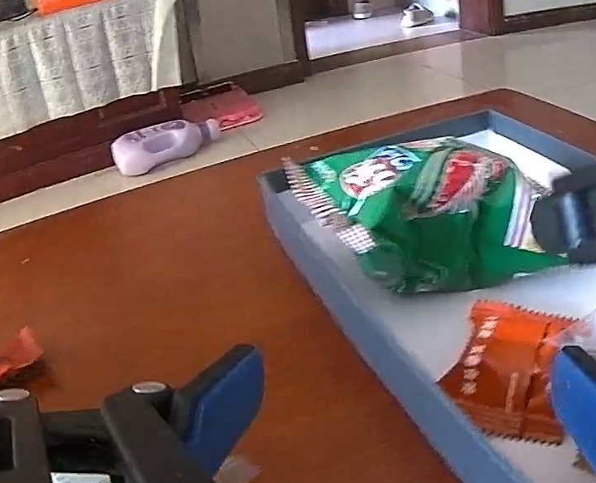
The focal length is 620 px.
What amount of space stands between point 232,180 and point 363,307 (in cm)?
25.2

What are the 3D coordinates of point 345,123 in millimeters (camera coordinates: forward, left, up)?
(1836, -140, 355)

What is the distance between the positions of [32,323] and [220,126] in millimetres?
1632

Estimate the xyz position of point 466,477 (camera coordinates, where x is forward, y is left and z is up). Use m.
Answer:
(0.194, -0.055, -0.081)

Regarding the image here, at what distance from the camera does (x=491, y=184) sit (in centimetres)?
26.9

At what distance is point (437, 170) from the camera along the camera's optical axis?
0.265 m

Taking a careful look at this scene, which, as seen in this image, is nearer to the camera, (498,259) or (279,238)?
(498,259)

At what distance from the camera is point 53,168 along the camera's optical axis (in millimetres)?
1794

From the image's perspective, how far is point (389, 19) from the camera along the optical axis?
10.549 ft

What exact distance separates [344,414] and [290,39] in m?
2.164

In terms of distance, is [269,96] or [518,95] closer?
[518,95]

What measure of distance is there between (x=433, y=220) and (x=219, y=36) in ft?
6.728

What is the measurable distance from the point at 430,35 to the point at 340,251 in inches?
103.51

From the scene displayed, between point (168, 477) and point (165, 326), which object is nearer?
point (168, 477)

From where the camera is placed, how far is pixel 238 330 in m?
0.312

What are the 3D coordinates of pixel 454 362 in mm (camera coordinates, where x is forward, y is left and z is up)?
(257, -66, -53)

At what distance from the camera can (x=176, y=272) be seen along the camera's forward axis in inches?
14.68

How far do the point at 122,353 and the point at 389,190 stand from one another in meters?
0.162

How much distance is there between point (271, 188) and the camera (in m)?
0.375

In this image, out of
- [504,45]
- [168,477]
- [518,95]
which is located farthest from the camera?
[504,45]

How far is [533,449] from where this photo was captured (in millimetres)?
208

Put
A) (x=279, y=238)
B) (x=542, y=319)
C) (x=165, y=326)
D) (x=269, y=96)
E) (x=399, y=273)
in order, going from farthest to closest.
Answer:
(x=269, y=96), (x=279, y=238), (x=165, y=326), (x=399, y=273), (x=542, y=319)

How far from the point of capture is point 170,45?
5.618ft
